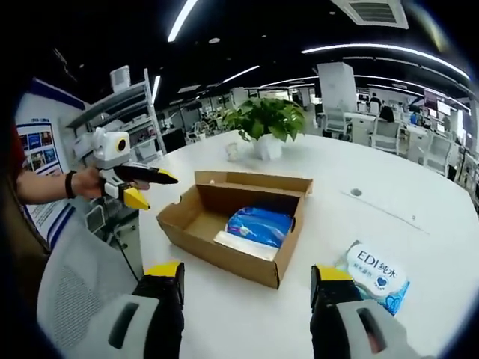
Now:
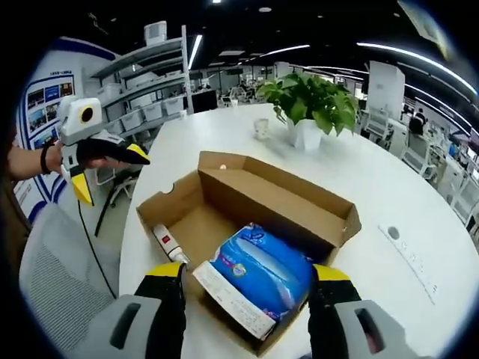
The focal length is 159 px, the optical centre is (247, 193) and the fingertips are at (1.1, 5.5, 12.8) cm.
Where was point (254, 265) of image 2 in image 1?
[253, 223]
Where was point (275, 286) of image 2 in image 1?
[270, 230]
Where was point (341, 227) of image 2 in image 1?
[304, 193]
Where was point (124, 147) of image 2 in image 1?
[155, 171]
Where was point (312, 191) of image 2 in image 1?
[281, 181]
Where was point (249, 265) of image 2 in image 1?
[249, 225]
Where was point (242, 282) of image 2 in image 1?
[248, 235]
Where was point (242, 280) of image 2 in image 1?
[248, 234]
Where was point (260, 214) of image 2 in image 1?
[246, 201]
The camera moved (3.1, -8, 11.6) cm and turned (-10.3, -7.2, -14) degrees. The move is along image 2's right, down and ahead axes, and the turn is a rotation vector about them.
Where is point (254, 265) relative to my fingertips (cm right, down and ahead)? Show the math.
Same point in image 1: (253, 223)
Lens distortion: small
Without the rotation = (253, 223) rotated by (10.3, 7.2, 14) degrees = (269, 197)
Shift in y = 197 - 265 = -68 px
Pixels from centre = 197 - 193 = 4 px
Depth = (focal length * move down - pixels from centre * move ahead) / shift = (159 * (-8) - 4 * 11.6) / (-68) = (-1272 - 46.4) / (-68) = -1318.4 / (-68) = 19.4 cm
Right of the camera: about 0.9 cm
Down from the camera: about 9.5 cm
From the fingertips = (right, down, depth) - fingertips = (0.9, 9.5, 19.4) - (1.1, 5.5, 12.8) = (-0.2, 4.0, 6.6) cm
Between the fingers? no
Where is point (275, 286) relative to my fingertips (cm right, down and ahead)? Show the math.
Same point in image 1: (270, 230)
Lens distortion: too large to triangulate
Estimated depth: about 16.4 cm
Right of the camera: about 3.4 cm
Down from the camera: about 11.1 cm
From the fingertips = (right, down, depth) - fingertips = (3.4, 11.1, 16.4) - (1.1, 5.5, 12.8) = (2.3, 5.6, 3.6) cm
Between the fingers? no
